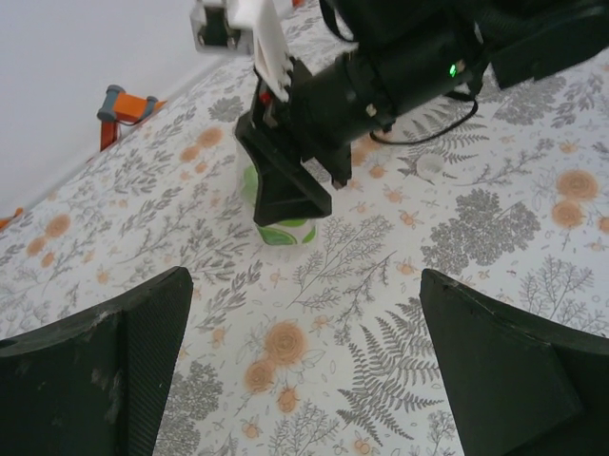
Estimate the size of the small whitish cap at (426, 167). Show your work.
Actual size ≈ 3.2 cm
Edges: (416, 167), (442, 167)
Apparent size = 442 - 416 = 26 px
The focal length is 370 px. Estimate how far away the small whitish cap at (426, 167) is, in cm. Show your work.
Distance = focal length × actual size / apparent size = 370 × 3.2 / 26 = 45.5 cm
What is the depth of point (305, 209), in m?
0.31
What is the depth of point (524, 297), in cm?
36.7
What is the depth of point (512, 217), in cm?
40.9
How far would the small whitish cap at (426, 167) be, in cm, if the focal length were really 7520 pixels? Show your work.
Distance = focal length × actual size / apparent size = 7520 × 3.2 / 26 = 925.5 cm
